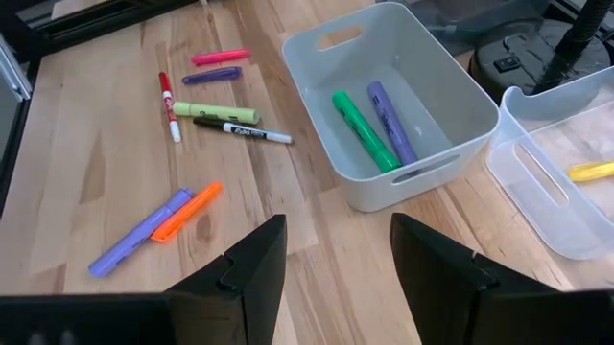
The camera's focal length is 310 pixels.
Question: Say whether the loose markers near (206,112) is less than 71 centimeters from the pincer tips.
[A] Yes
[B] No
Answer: [A] Yes

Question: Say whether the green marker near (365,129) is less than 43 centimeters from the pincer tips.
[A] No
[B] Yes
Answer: [B] Yes

